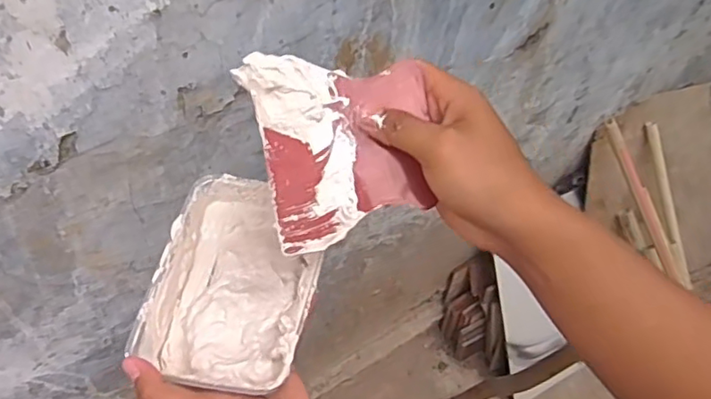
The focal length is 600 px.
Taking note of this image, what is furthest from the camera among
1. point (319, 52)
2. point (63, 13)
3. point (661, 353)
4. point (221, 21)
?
point (319, 52)

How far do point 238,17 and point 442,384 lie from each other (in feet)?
4.180

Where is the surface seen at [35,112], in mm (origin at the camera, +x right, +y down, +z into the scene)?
(-247, -66, 449)

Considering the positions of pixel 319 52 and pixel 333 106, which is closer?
pixel 333 106

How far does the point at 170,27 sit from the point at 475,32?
0.407 meters

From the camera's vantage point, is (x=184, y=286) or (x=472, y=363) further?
(x=472, y=363)

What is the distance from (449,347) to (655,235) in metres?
0.569

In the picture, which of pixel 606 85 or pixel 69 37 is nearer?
pixel 69 37

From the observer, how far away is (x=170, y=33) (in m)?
0.478

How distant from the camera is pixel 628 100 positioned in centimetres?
130.5

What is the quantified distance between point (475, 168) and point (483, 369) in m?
1.340

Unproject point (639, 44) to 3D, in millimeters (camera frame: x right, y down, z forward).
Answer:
(503, -273, 1135)

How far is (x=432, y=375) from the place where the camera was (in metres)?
1.569

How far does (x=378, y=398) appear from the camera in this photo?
150.2 cm

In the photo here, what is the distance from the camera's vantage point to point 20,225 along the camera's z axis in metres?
0.517

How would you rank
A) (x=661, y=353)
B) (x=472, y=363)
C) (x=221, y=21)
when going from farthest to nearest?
(x=472, y=363), (x=221, y=21), (x=661, y=353)

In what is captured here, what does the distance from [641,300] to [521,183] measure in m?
0.093

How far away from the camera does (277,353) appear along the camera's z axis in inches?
15.41

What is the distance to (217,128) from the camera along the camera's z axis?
0.587 m

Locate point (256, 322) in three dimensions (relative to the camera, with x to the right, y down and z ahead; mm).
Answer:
(-73, 90, 423)

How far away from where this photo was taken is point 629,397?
360 mm

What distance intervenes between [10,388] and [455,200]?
61.7cm

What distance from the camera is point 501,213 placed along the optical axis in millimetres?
354
